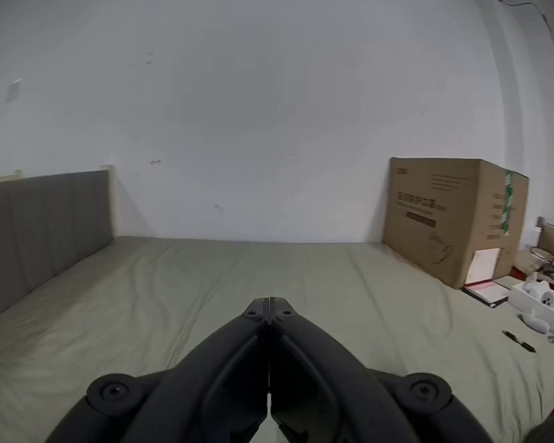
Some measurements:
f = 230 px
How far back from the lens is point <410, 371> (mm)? approx. 354 mm
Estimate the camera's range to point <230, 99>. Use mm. approx. 977 mm
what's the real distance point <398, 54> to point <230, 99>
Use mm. approx. 1057 mm
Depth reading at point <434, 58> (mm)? approx. 1005 mm
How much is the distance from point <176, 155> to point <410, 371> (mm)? approx. 1198 mm
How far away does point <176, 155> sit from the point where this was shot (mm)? approx. 1009 mm
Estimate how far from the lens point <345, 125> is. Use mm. approx. 1077 mm
